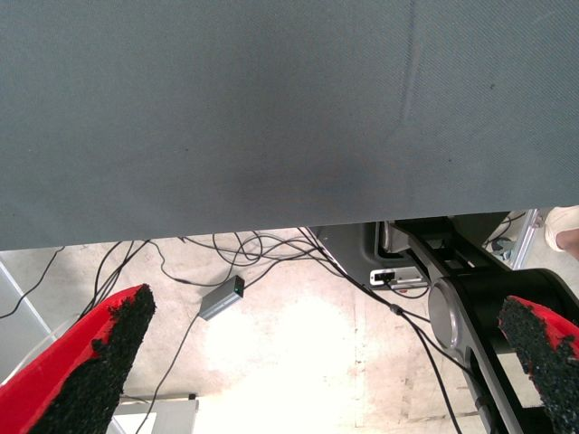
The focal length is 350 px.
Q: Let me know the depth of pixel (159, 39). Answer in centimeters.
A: 17 centimeters.
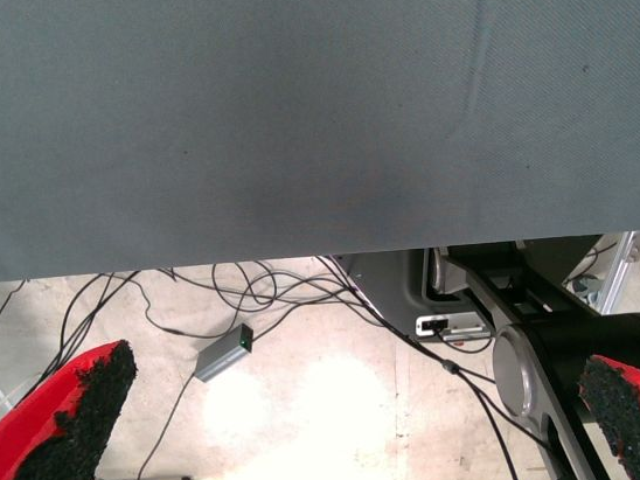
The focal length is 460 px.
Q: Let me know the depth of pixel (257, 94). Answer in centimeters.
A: 19 centimeters.
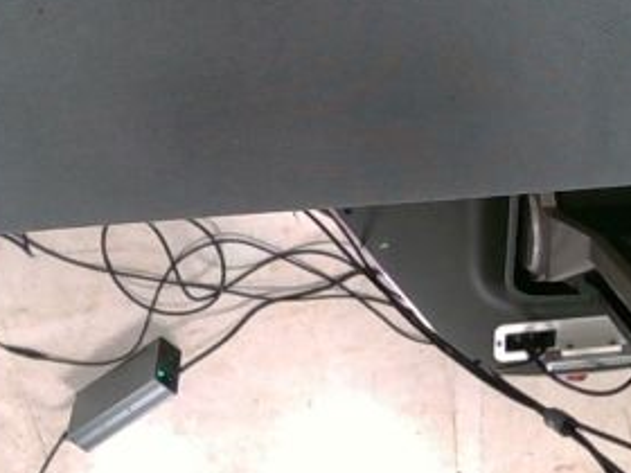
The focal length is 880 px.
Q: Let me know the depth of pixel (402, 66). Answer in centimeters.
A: 21 centimeters.
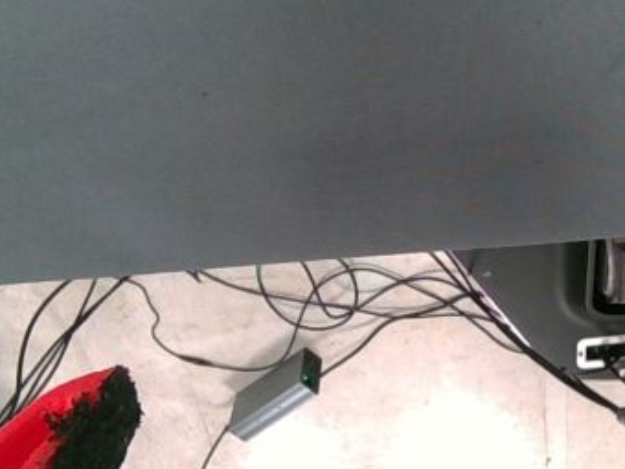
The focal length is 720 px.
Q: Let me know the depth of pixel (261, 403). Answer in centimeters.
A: 144 centimeters.
